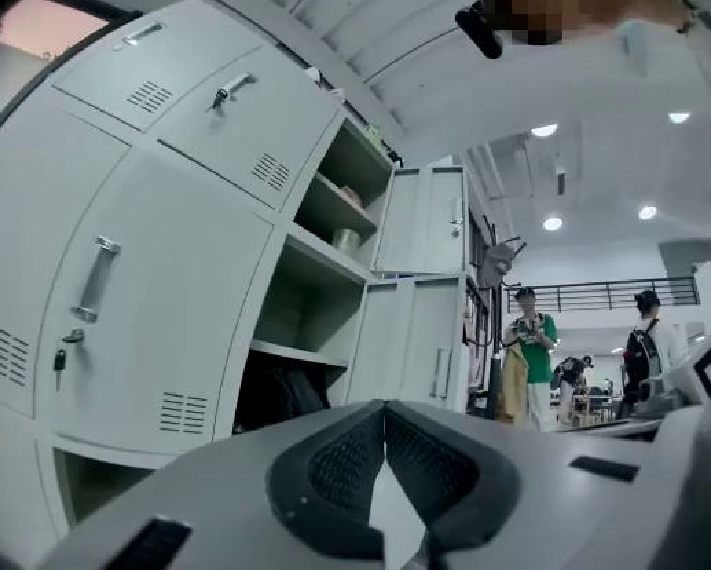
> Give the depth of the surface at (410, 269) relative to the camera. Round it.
around 53cm
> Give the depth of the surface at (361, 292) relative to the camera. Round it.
around 63cm
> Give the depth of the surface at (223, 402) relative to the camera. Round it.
around 28cm
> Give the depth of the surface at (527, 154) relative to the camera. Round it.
around 301cm
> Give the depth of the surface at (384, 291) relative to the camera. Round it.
around 52cm
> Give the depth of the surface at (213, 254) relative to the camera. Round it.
around 30cm
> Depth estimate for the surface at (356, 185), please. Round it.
around 79cm
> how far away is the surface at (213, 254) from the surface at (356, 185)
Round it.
around 63cm
